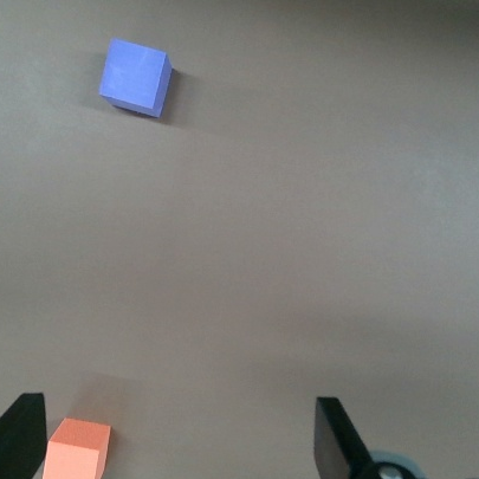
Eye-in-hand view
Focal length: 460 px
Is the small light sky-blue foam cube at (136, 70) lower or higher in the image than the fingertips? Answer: Higher
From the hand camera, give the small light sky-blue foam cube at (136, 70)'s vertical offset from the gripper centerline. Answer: Up by 7.8 in
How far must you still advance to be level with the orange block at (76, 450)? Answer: Approx. 13.4 in
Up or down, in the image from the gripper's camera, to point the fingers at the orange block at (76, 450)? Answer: Down
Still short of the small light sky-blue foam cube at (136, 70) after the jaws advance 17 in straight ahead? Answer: No
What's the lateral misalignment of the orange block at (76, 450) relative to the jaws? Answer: Left by 5.8 in
